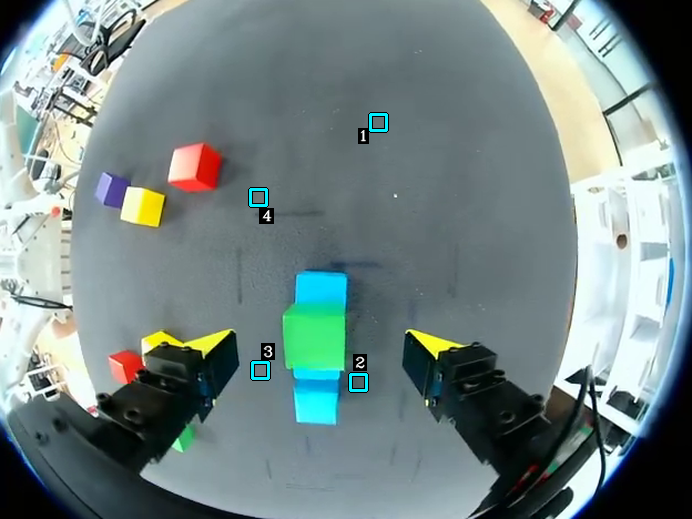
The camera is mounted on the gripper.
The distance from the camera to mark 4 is 16.4 cm.
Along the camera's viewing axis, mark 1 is 16.3 cm out.
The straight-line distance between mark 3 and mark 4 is 13.8 cm.
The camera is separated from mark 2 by 16.9 cm.
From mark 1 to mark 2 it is 20.8 cm.
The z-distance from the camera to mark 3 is 16.7 cm.
